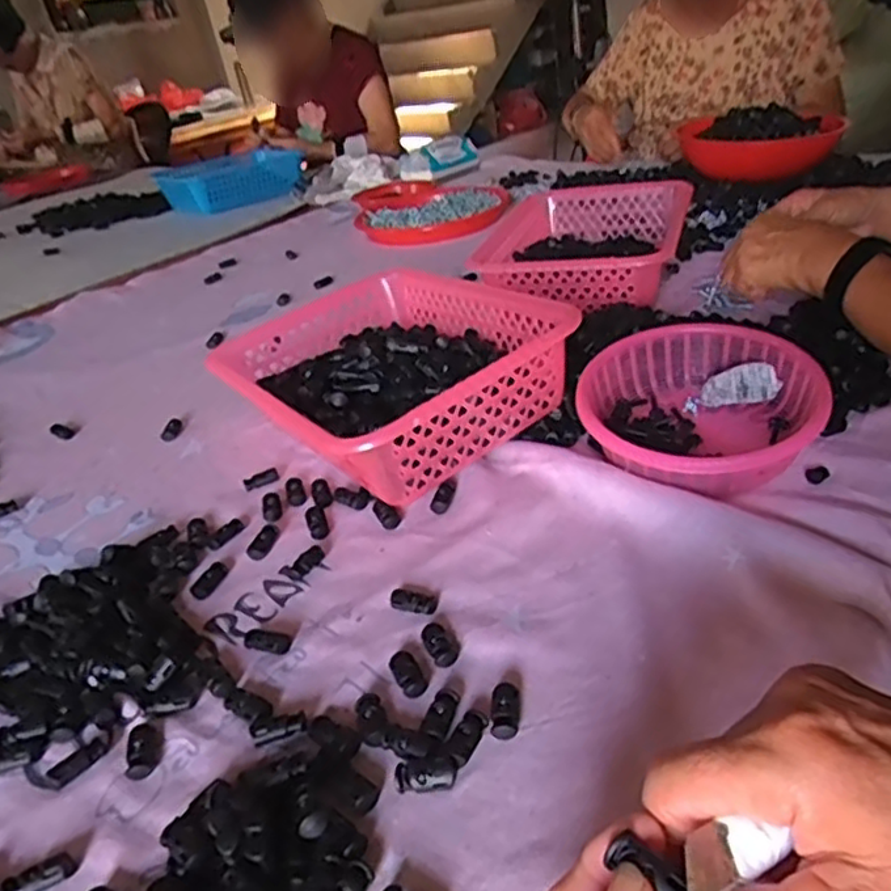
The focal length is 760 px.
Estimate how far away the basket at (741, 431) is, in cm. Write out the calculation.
Endpoints: (575, 409), (832, 409)
True size ≈ 18.6 cm
Size in pixels = 832 − 575 = 257 px
Distance from the camera = focal length × true size / size in pixels = 760 × 18.6 / 257 = 55.0 cm
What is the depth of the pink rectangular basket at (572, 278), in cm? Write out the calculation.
Endpoints: (467, 261), (679, 243)
True size ≈ 24.7 cm
Size in pixels = √((679 − 467)² + (261 − 243)²) = 213 px
Distance from the camera = focal length × true size / size in pixels = 760 × 24.7 / 213 = 88.1 cm
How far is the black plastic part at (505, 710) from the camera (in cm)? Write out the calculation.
Endpoints: (507, 681), (503, 740)
True size ≈ 3.0 cm
Size in pixels = √((507 − 503)² + (740 − 681)²) = 59 px
Distance from the camera = focal length × true size / size in pixels = 760 × 3.0 / 59 = 38.6 cm
